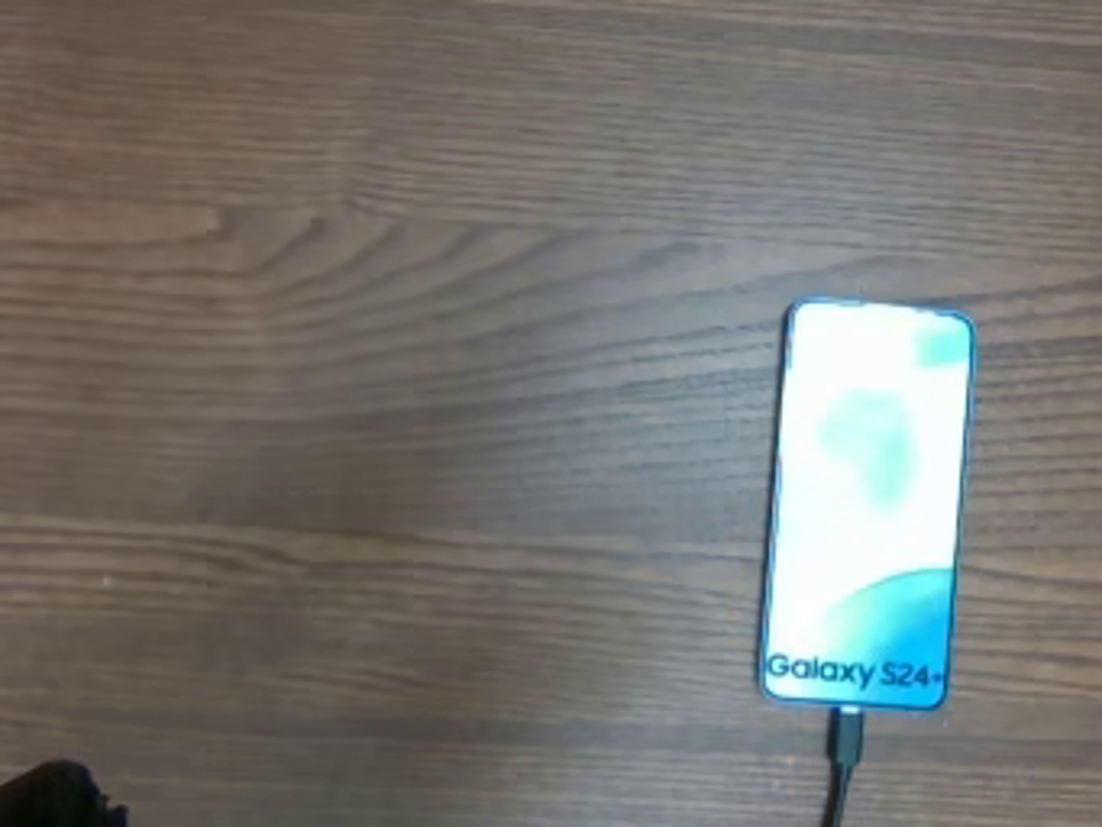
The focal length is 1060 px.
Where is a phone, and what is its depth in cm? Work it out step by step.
Location: (874, 376)
Opposite edges: (851, 706), (883, 304)
Span in pixels = √((883 − 851)² + (706 − 304)²) = 403 px
Real span ≈ 15.8 cm
Depth = focal length × real span / span in pixels = 1060 × 15.8 / 403 = 41.6 cm
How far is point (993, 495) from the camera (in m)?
0.424
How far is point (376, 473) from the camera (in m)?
0.407
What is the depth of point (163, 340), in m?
0.402
